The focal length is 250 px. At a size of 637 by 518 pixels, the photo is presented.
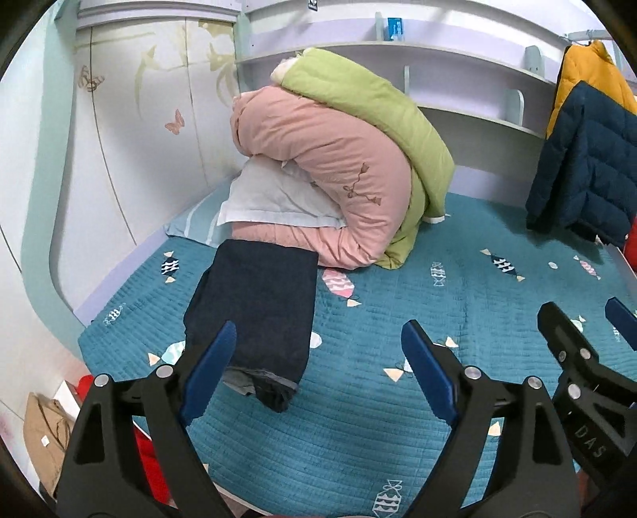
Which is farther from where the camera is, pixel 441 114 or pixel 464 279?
pixel 441 114

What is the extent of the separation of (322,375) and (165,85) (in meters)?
0.939

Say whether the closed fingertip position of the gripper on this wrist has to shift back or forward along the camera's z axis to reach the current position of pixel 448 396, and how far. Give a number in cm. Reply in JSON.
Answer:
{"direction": "back", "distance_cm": 6.5}

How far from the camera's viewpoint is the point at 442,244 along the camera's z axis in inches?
26.68

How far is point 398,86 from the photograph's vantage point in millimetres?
738

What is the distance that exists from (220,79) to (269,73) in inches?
8.62

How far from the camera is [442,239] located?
700 mm

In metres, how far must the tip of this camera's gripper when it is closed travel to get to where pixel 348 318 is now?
0.389

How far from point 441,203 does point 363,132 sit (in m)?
0.310

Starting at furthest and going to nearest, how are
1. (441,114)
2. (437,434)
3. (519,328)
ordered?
(441,114), (519,328), (437,434)

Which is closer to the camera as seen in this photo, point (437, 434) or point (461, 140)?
point (437, 434)

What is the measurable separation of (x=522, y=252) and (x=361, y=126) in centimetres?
66.7

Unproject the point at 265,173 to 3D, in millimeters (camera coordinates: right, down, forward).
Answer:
(-137, -218, 596)

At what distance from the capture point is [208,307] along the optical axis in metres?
0.462

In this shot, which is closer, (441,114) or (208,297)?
(208,297)

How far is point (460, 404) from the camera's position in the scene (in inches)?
2.39

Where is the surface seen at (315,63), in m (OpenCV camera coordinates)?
(-0.007, -0.502, 0.485)

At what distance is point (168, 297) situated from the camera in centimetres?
55.6

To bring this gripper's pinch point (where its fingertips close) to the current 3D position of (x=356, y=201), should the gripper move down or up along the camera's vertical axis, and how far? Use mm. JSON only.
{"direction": "up", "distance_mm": 156}

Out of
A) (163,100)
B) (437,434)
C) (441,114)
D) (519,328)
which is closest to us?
(437,434)

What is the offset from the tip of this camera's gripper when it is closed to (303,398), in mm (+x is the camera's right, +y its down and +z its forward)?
(-26, 206, 240)

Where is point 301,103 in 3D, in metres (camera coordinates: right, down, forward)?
(-0.040, -0.358, 0.485)

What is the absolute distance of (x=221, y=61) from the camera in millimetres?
701

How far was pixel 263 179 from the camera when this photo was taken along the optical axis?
1.952 feet

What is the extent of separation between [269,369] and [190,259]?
0.487 meters

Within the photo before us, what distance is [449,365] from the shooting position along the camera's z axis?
7.6 cm

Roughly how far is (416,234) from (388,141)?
31.9cm
